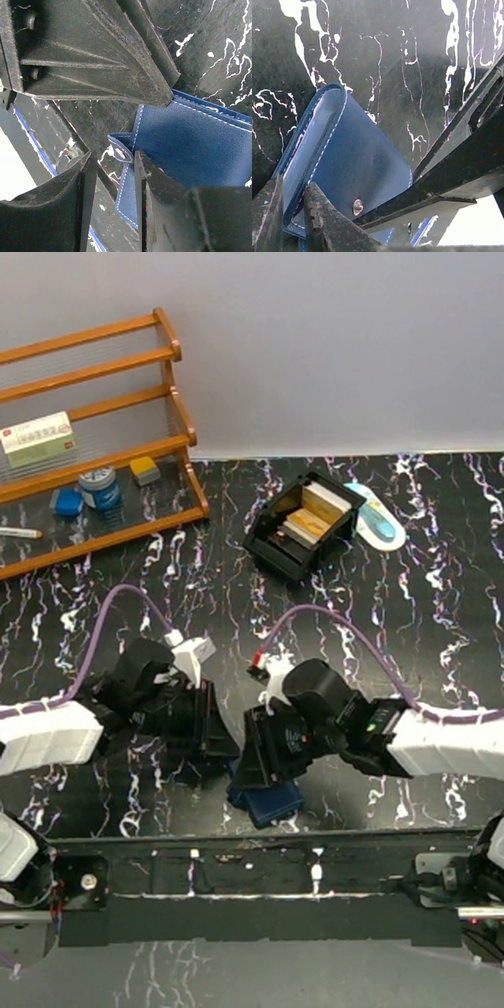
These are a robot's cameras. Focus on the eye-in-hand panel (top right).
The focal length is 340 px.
Question: How far is pixel [448, 225] from me, looking through this camera (centimetres)? A rough figure will do.
Answer: 40 cm.

Question: How much distance separates the camera from the tiny metal stud at [356, 205] (centimetres)? A rough figure will do.
Answer: 19 cm.

Question: Judging from the image, how far is pixel [295, 110] from the tiny metal stud at [356, 205] (centimetres)? A rough figure will do.
Answer: 7 cm.

Question: Depth-wise, how much farther is pixel [436, 87] than pixel [295, 110] (centimetres)? A rough figure will do.
Answer: 13 cm.

Question: What's the distance to pixel [392, 81] from the camera position (centimetres)? A rough figure will do.
Answer: 23 cm.

Question: Between pixel [270, 193] and pixel [255, 130], how much farther out is the latter (centimetres)? A rough figure will do.
Answer: 2 cm.

